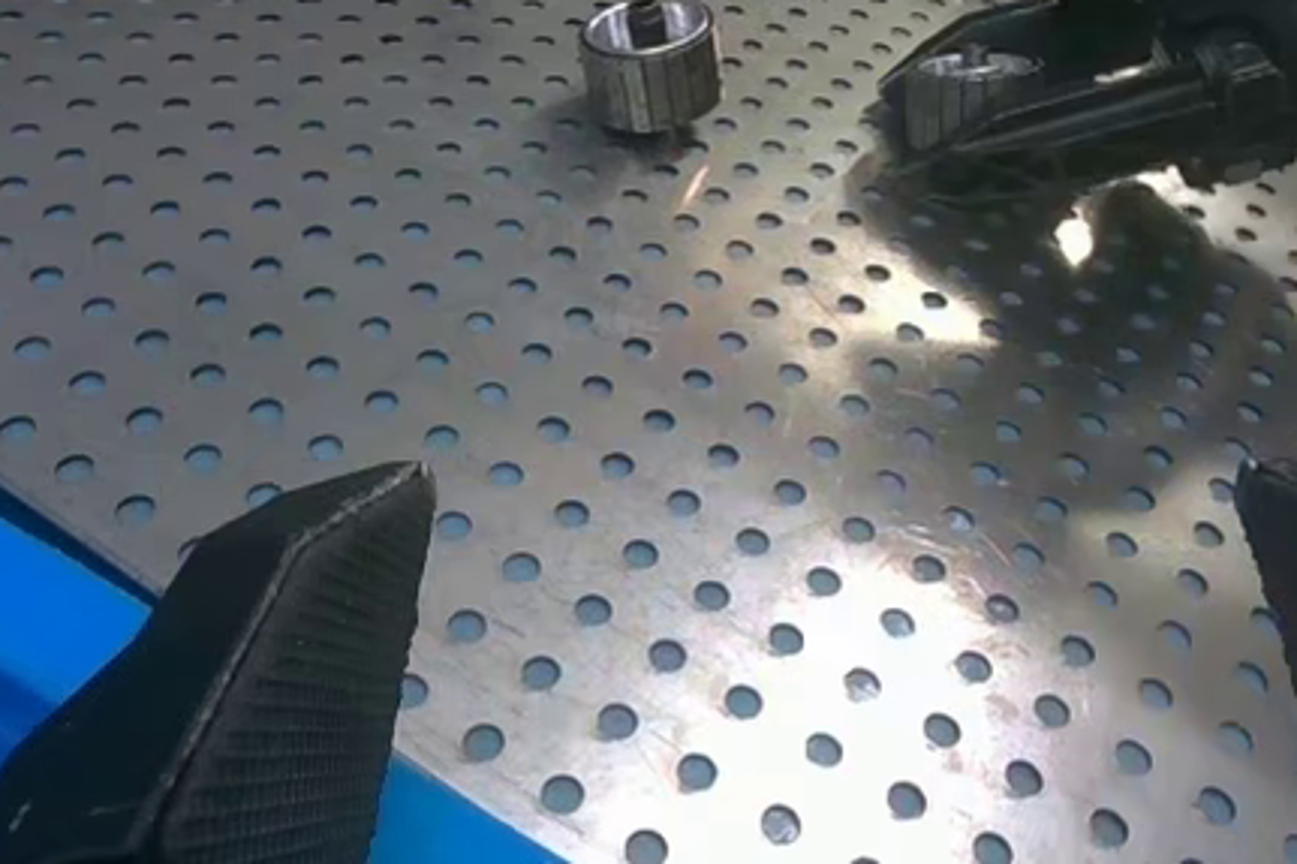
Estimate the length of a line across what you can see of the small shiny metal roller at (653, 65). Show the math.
True size ≈ 3.6 cm
Edge pixels: (584, 75), (718, 56)
Size in the image = sqrt((718 - 584)^2 + (75 - 56)^2) = 135 px
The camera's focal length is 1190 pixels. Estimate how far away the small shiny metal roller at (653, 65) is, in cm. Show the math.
Distance from the camera = focal length * true size / size in the image = 1190 * 3.6 / 135 = 31.7 cm
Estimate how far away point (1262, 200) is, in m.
0.340
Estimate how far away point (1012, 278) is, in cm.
29.6
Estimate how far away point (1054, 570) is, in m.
0.229
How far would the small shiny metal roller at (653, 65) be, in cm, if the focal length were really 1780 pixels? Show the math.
Distance from the camera = focal length * true size / size in the image = 1780 * 3.6 / 135 = 47.5 cm
